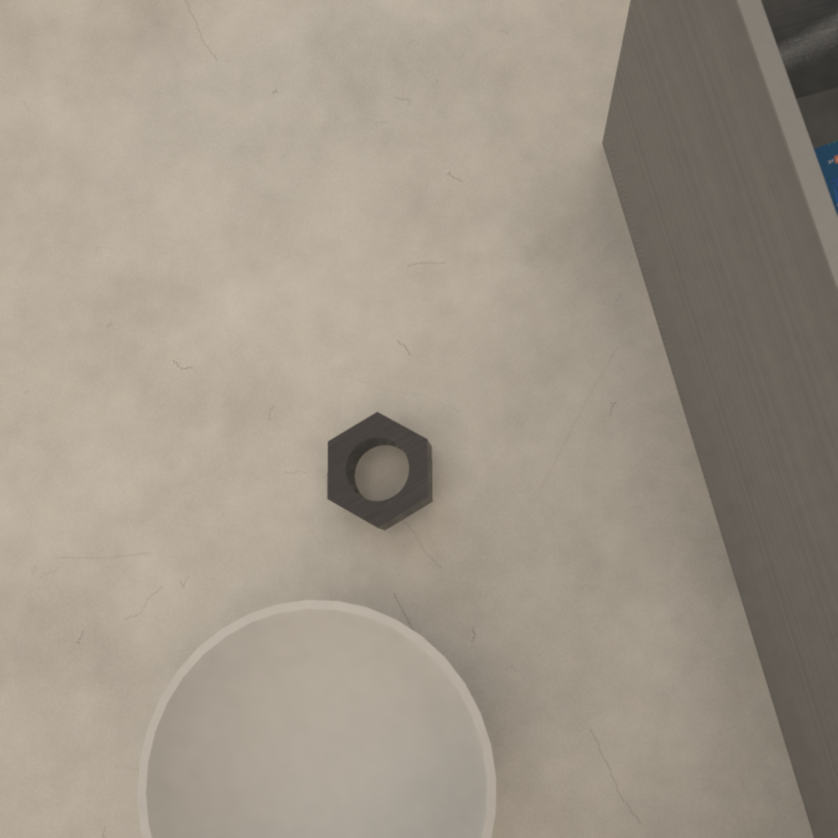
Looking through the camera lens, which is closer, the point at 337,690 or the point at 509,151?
the point at 337,690

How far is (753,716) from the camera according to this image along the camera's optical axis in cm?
33.8

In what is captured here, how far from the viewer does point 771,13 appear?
307 mm

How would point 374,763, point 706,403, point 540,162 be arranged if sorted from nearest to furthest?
point 706,403 → point 374,763 → point 540,162

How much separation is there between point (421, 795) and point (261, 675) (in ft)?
0.244

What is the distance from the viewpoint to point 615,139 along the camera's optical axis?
1.172 feet

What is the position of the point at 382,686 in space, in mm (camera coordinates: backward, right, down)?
(-348, -14, 102)

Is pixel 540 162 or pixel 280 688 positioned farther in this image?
pixel 540 162

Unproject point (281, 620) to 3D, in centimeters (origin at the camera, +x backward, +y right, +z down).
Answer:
(-32.6, -4.9, 7.2)

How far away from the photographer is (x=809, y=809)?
1.063 ft

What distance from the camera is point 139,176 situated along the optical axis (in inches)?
15.83

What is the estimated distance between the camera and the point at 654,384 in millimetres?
363

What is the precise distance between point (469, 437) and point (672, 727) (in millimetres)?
133

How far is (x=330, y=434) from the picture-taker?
373 mm

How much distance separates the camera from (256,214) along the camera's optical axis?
1.290 feet

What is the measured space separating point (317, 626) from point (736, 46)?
0.232 metres

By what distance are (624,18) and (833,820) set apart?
12.60 inches
